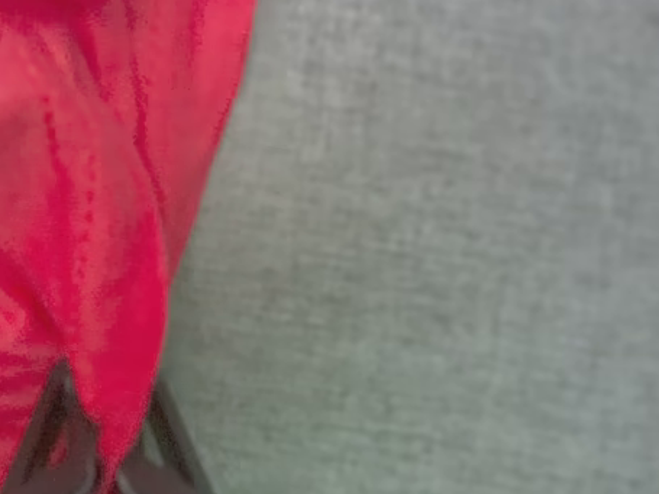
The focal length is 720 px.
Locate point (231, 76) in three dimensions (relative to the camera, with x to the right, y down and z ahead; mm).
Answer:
(-14, -24, 105)

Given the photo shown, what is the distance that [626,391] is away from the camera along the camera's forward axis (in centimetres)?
11.9

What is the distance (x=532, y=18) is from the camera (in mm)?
121

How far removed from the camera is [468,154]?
115mm

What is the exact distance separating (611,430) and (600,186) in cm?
3.6

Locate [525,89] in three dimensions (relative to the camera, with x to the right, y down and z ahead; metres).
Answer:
(0.027, -0.022, 0.119)

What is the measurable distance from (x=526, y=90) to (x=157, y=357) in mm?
67

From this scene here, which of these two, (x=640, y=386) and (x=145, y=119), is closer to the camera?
(x=145, y=119)

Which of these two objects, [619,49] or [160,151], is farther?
[619,49]

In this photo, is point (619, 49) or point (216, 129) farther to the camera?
point (619, 49)

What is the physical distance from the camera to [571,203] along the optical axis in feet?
0.39

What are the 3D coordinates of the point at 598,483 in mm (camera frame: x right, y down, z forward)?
(38, 35, 116)

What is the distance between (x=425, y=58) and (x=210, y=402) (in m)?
0.06

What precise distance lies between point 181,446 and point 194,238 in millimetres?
33

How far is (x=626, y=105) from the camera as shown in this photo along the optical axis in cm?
12.4

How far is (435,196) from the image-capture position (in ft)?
0.37

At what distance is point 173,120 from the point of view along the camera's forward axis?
0.330ft

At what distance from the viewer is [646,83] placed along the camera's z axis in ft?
0.41

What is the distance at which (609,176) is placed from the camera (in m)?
0.12

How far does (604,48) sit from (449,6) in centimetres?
2.4

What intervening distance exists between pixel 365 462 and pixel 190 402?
0.088 ft
